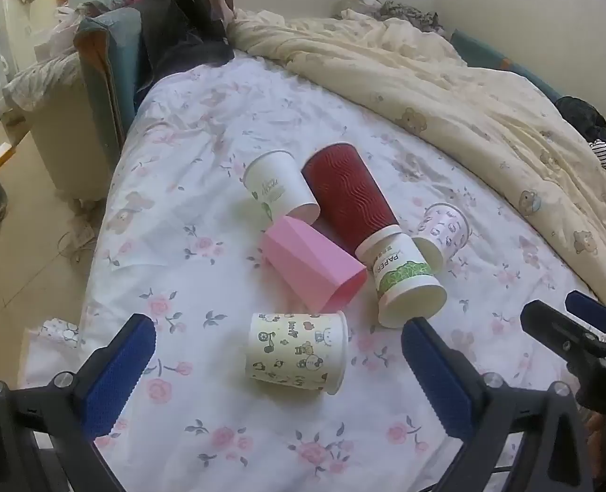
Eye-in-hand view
| pixel of the cartoon-print paper cup | (297, 353) |
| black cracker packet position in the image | no black cracker packet in view |
| can see the pink faceted cup | yes |
| spatial distance the tall red ribbed cup at pixel (347, 192) to the point at (132, 227) | 239 mm |
